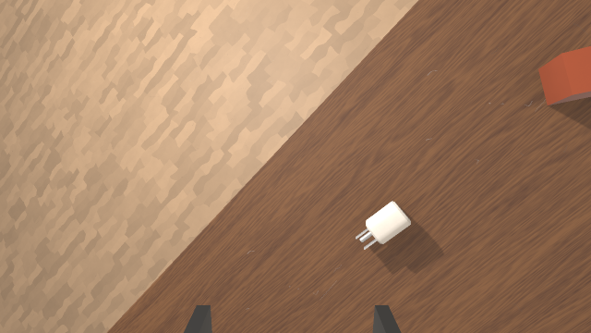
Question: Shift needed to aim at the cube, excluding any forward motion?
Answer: That's 22.0 centimeters to the right and 9.6 centimeters up.

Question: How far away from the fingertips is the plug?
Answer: That's about 18.5 centimeters.

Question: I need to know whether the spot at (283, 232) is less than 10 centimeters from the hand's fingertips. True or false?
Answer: False

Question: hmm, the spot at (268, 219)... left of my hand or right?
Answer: Left, I think.

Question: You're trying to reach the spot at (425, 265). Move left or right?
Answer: The spot at (425, 265)? right.

